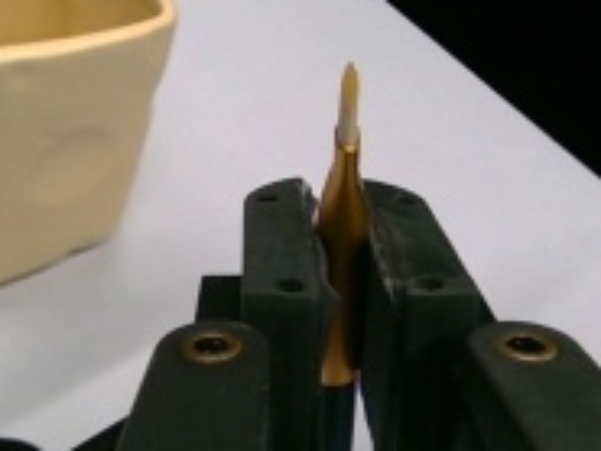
> Relative to the camera, is the surface at (495, 257) farther off than the paintbrush at (342, 244)?
yes
> How far off is the surface at (170, 30) from whoever took this picture (cm)?
about 22.0 centimetres
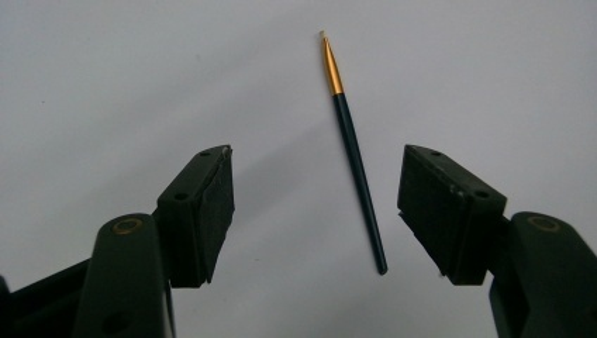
> Relative to the camera, is the surface at (499, 45) farther off than the surface at (297, 207)?
yes
> How far off is the surface at (365, 228) from whoever took this picture (cm)?
about 17.6 centimetres
